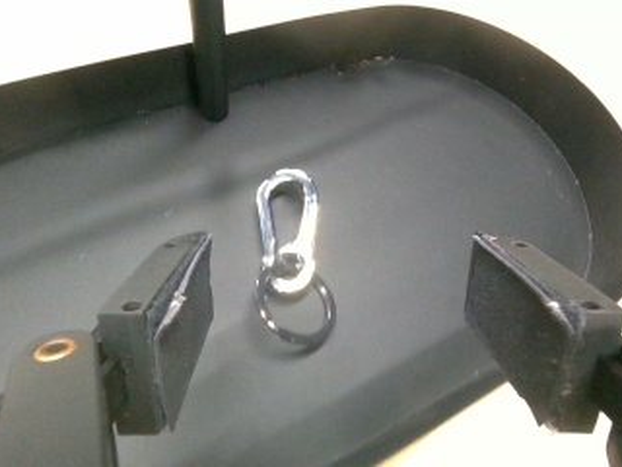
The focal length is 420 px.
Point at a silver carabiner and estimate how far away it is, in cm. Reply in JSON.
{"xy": [288, 263], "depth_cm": 15.4}
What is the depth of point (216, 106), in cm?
17.7
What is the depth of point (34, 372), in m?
0.060
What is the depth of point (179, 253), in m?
0.090
